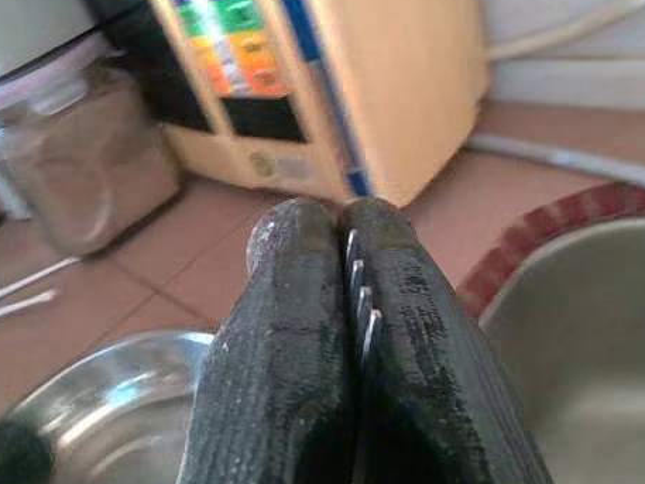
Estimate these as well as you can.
The surface at x=131, y=89 is further than the surface at x=606, y=10 by how much? (in centimetres) Number only.
7.8
Find the distance between the surface at x=131, y=89 and the surface at x=68, y=381. (in centimetres) Number only.
22.0
Distance of the surface at x=521, y=67 relative to the surface at x=606, y=10? (in centimetres) Number only.
7.0
Find the distance between the surface at x=521, y=67 and the camera. (in centimetres) Number only.
39.8
Estimate the distance between the camera and the surface at x=68, y=381. (in centimetres) Number only.
30.6
